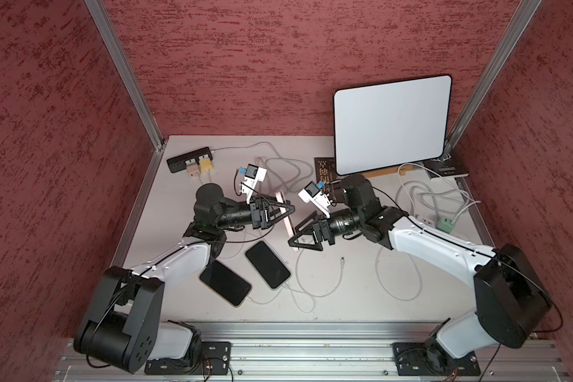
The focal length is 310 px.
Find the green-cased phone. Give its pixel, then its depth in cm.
(268, 264), 89.9 cm
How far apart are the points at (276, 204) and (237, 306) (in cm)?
33.9
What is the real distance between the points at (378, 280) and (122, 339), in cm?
67.7
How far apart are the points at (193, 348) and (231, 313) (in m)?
0.178
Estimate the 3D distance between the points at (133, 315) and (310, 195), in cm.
42.0
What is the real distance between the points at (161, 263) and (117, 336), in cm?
12.0
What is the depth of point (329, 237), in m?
0.687
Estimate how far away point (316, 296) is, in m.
0.850
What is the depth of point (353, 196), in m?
0.676
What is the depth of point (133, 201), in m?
1.108
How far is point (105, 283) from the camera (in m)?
0.450
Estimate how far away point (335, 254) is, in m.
0.931
